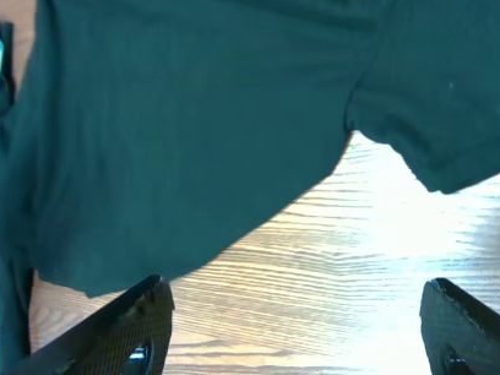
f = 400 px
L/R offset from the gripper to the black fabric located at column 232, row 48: 6.2cm to the left
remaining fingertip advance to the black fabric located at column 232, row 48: 31.0cm
